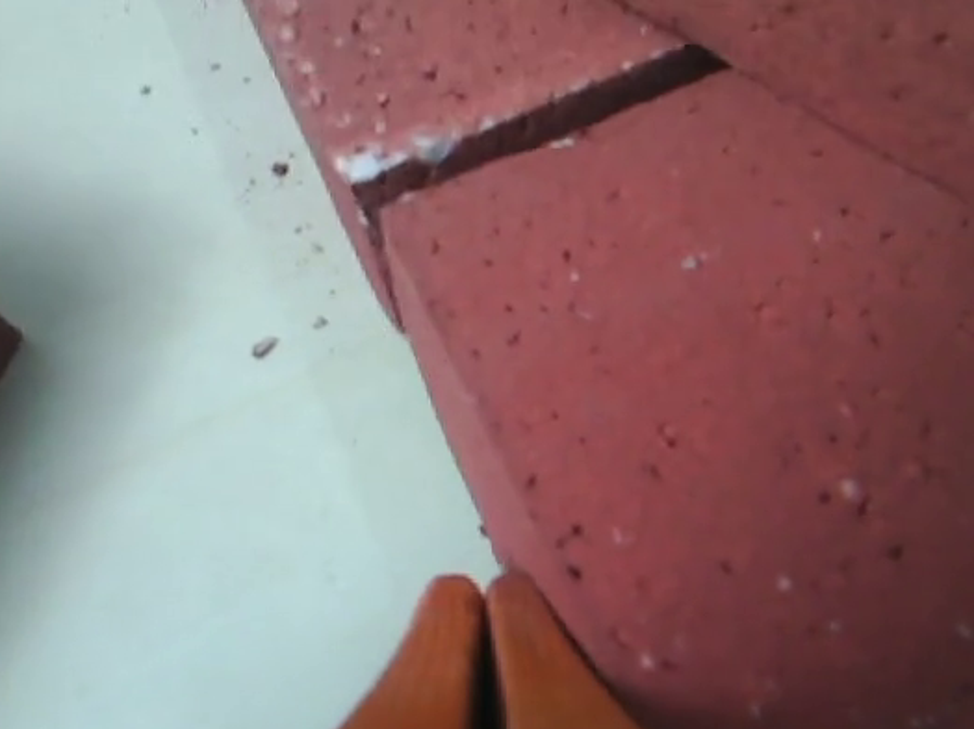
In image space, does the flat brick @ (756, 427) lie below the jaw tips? No.
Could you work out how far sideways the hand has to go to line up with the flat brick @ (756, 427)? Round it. From here, 3 centimeters to the right.
